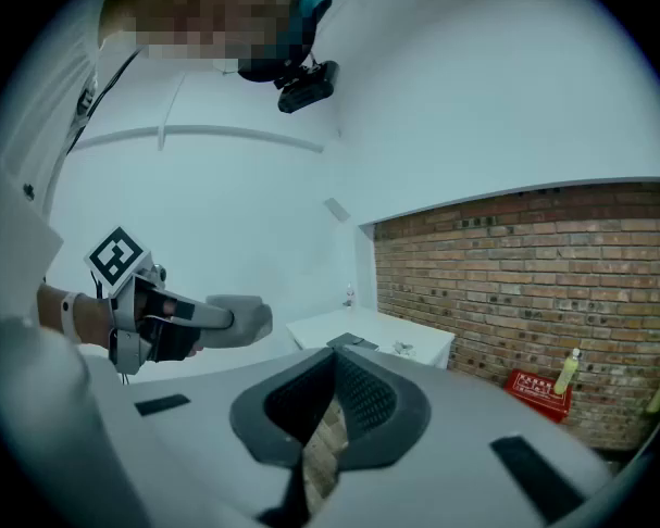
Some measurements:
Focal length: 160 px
The estimated depth of pixel (327, 188) from the camera is 1.356 m.
The vector from pixel (327, 188) to pixel (366, 332) has a length of 1.177 m.
The distance between the camera and pixel (384, 214) comes out to 1.061 m.
Of pixel (287, 365) and pixel (243, 362), the one in front from the camera's view is pixel (287, 365).
Measured from the camera, pixel (366, 332) is 0.915 m away.
Pixel (287, 365) lies at a distance from pixel (316, 229) of about 1.253 m.
